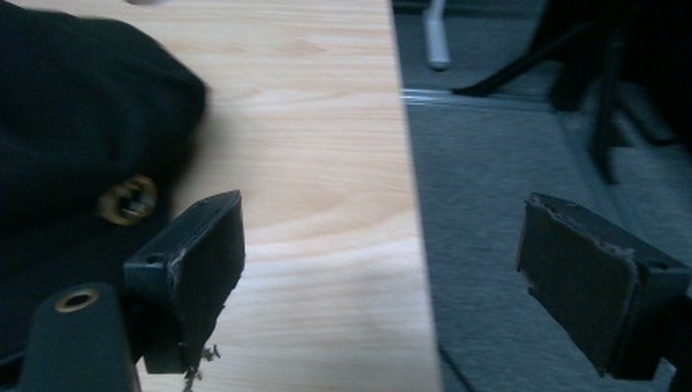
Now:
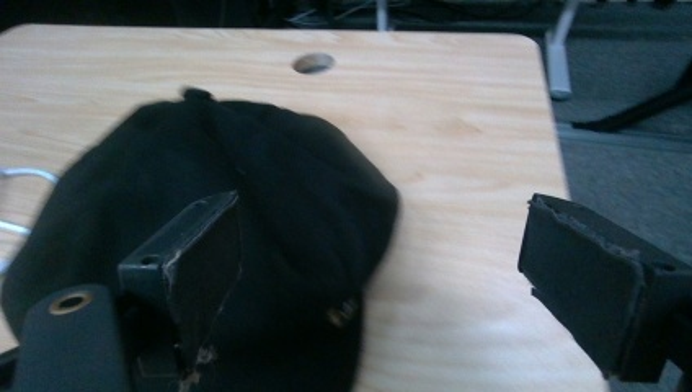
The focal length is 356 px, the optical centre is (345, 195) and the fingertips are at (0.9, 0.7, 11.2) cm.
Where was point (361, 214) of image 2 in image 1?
[145, 96]
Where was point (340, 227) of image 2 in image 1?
[114, 108]
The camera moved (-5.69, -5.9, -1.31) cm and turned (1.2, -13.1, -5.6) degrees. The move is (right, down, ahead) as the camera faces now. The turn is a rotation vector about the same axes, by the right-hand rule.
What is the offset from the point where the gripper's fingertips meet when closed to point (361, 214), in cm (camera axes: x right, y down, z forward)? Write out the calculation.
Same point in image 1: (145, 96)
Lens distortion: small
Corrected for the turn = (145, 96) rotated by (-1.2, 13.1, 5.6) degrees = (251, 99)
Disparity in y = 99 − 214 = -115 px
Pixels from centre = 99 − 195 = -96 px
Depth = (focal length × move down − pixels from centre × move ahead) / disparity = (356 × (-5.9) − (-96) × (-1.31)) / (-115) = (-2100.4 − 125.76) / (-115) = -2226.16 / (-115) = 19.4 cm
Right of the camera = (x − centre x) × depth / focal length = (361 − 345) × 19.4 / 356 = 0.9 cm
Down from the camera = (y − centre y) × depth / focal length = (214 − 195) × 19.4 / 356 = 1.0 cm
From the fingertips = (right, down, depth) − fingertips = (0.9, 1.0, 19.4) − (0.9, 0.7, 11.2) = (0.0, 0.3, 8.2) cm
Between the fingers? no
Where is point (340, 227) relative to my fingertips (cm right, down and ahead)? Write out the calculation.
Same point in image 1: (114, 108)
Lens distortion: small
Corrected for the turn = (114, 108) rotated by (-1.2, 13.1, 5.6) degrees = (225, 109)
Disparity in y = 109 − 227 = -118 px
Pixels from centre = 109 − 195 = -86 px
Depth = (focal length × move down − pixels from centre × move ahead) / disparity = (356 × (-5.9) − (-86) × (-1.31)) / (-118) = (-2100.4 − 112.66) / (-118) = -2213.06 / (-118) = 18.8 cm
Right of the camera = (x − centre x) × depth / focal length = (340 − 345) × 18.8 / 356 = -0.3 cm
Down from the camera = (y − centre y) × depth / focal length = (227 − 195) × 18.8 / 356 = 1.7 cm
From the fingertips = (right, down, depth) − fingertips = (-0.3, 1.7, 18.8) − (0.9, 0.7, 11.2) = (-1.2, 1.0, 7.6) cm
Between the fingers? no
